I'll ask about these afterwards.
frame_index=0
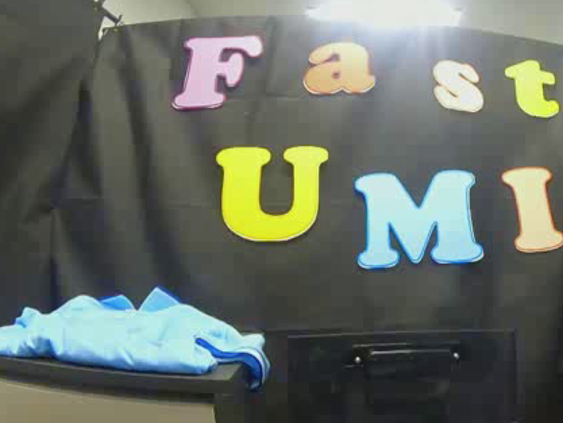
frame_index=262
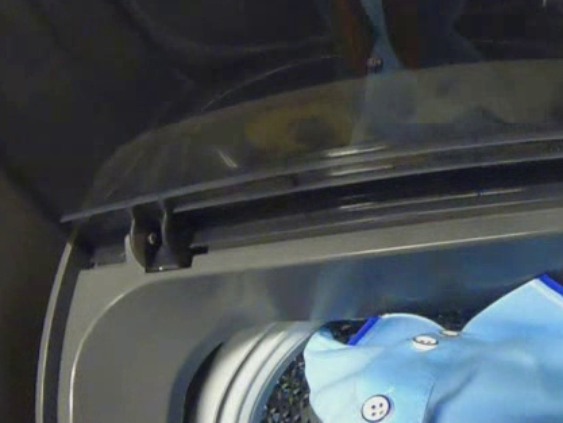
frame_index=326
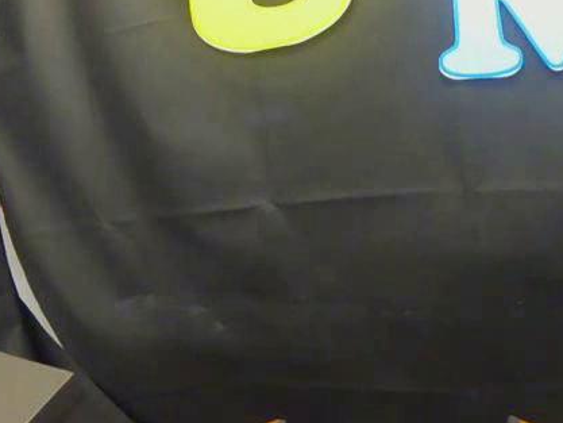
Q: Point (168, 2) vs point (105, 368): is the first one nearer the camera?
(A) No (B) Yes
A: (B) Yes
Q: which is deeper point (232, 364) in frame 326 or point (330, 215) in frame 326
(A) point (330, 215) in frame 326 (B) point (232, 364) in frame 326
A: (B) point (232, 364) in frame 326
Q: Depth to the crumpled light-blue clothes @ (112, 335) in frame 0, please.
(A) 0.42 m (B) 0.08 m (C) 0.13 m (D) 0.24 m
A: (A) 0.42 m
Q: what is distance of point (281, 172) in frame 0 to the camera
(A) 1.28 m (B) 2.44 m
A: (A) 1.28 m
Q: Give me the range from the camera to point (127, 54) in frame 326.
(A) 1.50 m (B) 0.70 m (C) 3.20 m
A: (B) 0.70 m
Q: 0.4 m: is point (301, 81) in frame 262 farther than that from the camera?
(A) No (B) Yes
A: (A) No
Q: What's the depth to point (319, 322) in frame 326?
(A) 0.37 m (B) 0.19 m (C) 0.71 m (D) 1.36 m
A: (C) 0.71 m
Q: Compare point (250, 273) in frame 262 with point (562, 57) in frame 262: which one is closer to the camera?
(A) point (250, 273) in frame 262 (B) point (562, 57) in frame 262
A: (B) point (562, 57) in frame 262
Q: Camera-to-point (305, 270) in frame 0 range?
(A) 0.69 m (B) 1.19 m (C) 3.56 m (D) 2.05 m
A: (B) 1.19 m
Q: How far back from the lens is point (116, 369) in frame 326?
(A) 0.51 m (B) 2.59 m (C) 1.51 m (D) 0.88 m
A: (D) 0.88 m
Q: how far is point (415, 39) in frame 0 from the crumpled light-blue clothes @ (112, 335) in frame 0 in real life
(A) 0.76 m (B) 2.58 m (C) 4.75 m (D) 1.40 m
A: (D) 1.40 m
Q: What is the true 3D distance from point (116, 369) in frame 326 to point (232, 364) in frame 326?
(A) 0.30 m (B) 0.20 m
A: (A) 0.30 m
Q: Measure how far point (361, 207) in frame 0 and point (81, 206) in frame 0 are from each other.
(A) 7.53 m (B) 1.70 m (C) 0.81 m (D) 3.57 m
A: (C) 0.81 m
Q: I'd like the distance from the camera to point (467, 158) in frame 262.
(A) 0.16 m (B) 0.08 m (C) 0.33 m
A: (A) 0.16 m
